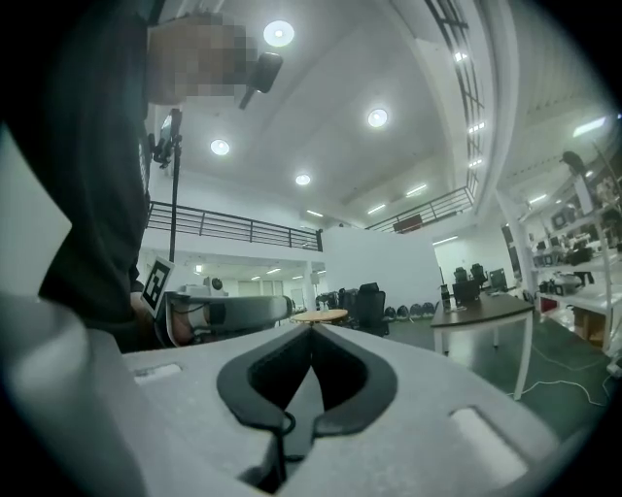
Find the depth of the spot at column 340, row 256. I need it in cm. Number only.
615.7

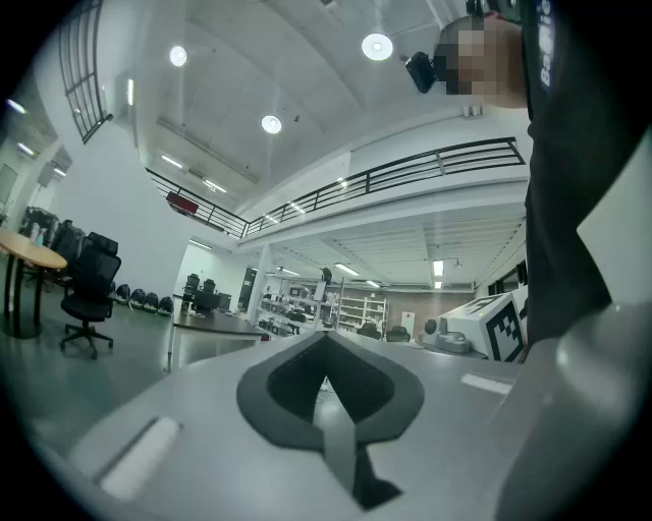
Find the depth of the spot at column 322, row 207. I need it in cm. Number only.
346.6

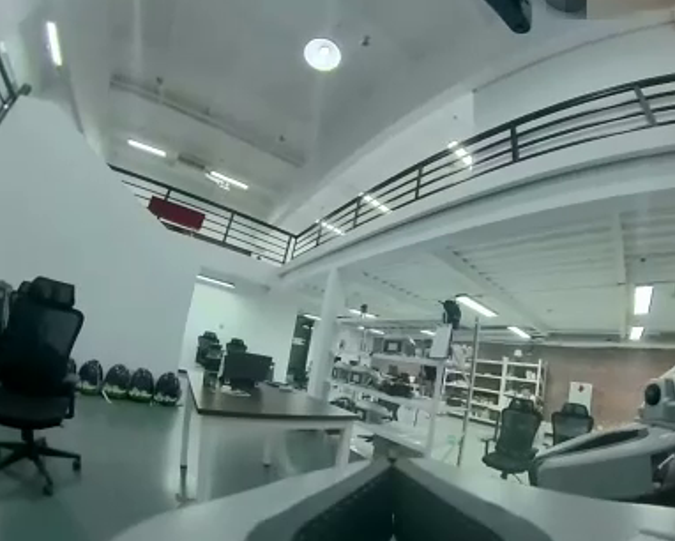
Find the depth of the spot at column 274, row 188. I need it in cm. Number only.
666.8

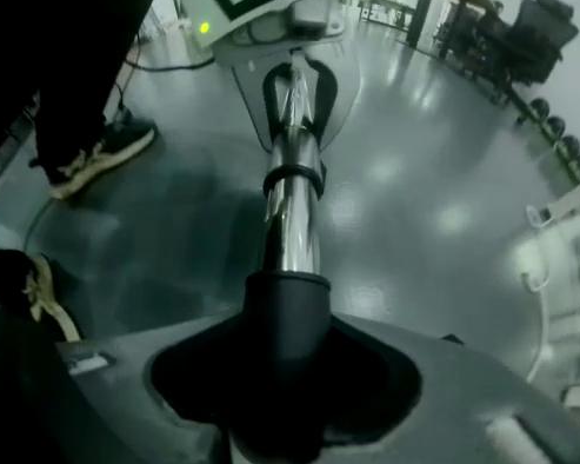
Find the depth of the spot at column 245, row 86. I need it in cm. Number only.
12.5

